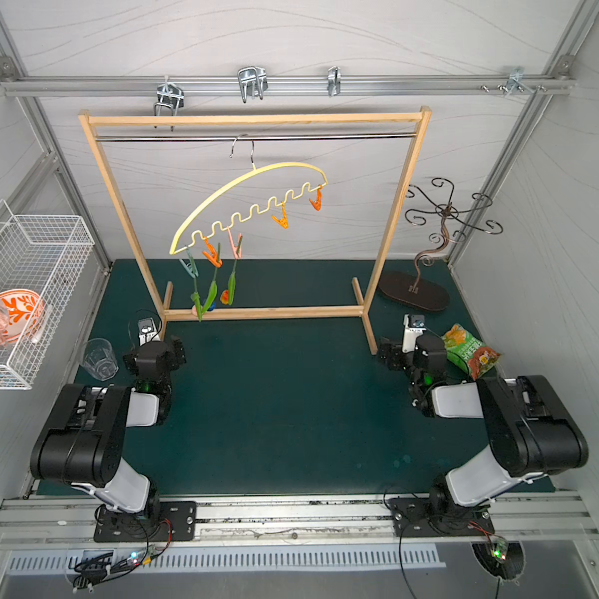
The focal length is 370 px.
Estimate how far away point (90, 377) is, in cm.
95.7
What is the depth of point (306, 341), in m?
1.037
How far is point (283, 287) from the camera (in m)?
1.173
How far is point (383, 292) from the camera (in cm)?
114.3
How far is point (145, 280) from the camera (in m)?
0.933
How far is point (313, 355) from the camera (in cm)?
100.9
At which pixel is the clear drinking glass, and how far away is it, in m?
(99, 360), 0.971 m
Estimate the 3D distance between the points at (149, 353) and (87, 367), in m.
0.304
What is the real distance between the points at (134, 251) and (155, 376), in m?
0.305
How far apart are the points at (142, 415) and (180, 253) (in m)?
0.324
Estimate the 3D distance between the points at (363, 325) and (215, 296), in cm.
45.1
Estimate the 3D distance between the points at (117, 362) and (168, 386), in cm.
29.2
